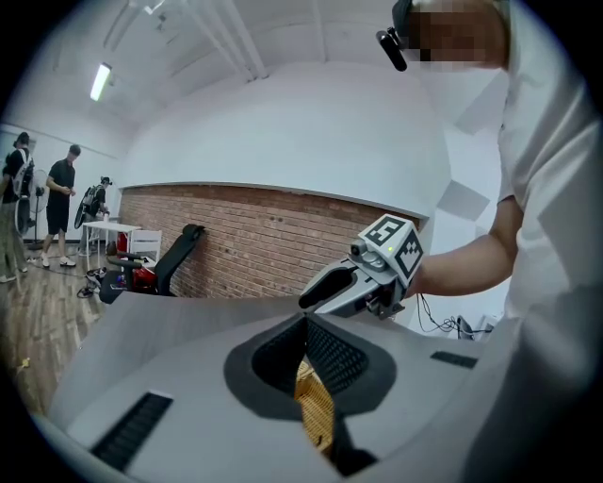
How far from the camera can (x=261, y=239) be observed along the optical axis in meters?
1.181

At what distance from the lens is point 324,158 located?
935 millimetres

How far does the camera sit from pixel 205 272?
4.280ft

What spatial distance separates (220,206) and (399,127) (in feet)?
5.731

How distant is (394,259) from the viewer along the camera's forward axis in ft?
0.518

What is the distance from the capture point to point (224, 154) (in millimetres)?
1097

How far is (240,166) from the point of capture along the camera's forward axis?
106.1 centimetres

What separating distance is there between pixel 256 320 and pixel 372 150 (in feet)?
4.111

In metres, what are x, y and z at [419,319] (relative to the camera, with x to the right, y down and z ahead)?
(0.762, 0.505, 0.705)

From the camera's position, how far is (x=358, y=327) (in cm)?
7.9

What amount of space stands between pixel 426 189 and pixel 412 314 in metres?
0.888

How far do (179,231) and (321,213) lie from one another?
5.446 ft

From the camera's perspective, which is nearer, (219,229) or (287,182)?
(287,182)

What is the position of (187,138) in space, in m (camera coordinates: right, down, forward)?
(-1.407, -1.273, 1.220)

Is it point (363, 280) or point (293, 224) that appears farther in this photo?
point (293, 224)

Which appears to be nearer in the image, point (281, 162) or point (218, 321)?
point (218, 321)

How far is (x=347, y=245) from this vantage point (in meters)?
1.050
